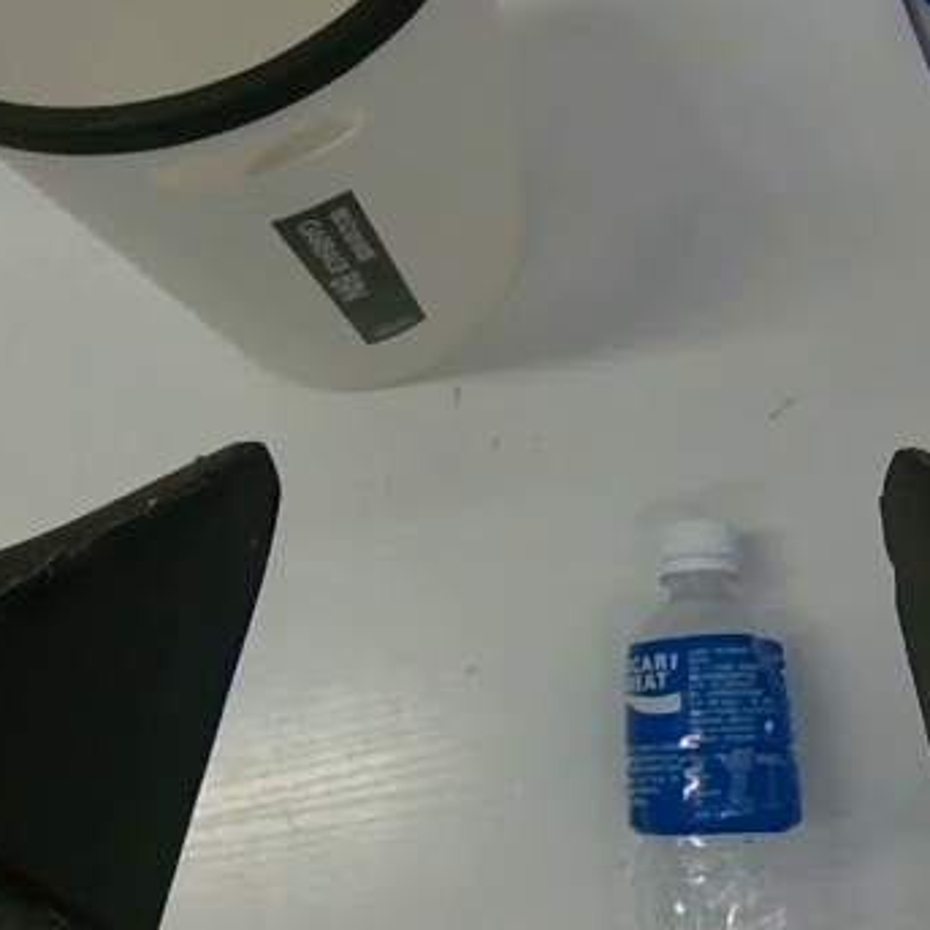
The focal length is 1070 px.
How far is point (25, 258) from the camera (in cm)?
53.0
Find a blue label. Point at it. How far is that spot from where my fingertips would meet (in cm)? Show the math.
Where the fingertips would meet: pixel (573, 473), depth: about 14.9 cm
Blue label: pixel (709, 698), depth: about 38.1 cm
Forward = object depth - fingertip depth = 38.1 - 14.9 = 23.2 cm
Right of the fingertips: about 3.9 cm
Down from the fingertips: about 11.0 cm
Straight-line distance = sqrt(forward^2 + right^2 + down^2) = sqrt(23.2^2 + 3.9^2 + 11.0^2) = 26.0 cm
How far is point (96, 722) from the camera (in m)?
0.102
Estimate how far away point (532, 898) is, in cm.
41.3
